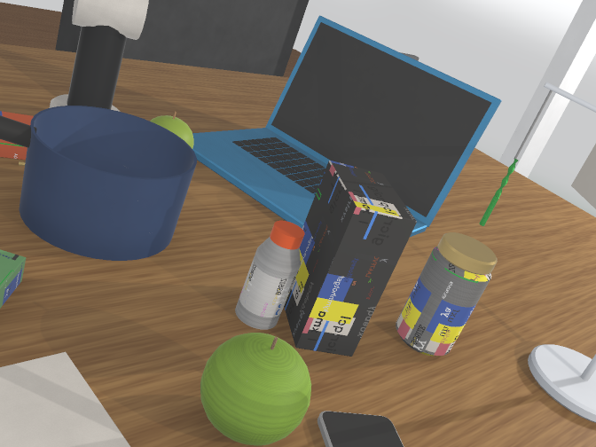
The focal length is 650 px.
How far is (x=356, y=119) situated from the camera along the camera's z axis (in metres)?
1.048

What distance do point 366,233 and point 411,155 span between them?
18.13 inches

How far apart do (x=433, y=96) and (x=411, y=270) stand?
29.2 cm

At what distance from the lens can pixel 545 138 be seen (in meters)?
1.770

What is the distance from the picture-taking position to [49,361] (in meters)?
0.426

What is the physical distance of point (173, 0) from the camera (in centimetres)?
161.3

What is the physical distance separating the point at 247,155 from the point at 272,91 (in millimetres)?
459

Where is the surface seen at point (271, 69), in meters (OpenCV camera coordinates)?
(-0.079, -0.466, 1.953)

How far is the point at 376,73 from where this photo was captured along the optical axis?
3.384 ft

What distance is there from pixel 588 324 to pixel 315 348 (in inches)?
18.49

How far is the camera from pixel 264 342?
0.477m

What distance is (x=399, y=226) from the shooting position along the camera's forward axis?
571mm

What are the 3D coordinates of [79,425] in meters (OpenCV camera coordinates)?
(-0.133, 0.123, 0.389)

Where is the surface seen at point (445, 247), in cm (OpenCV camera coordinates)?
(14.7, 2.4, 64.8)

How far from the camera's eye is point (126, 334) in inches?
21.67

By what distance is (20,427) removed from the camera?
0.373m
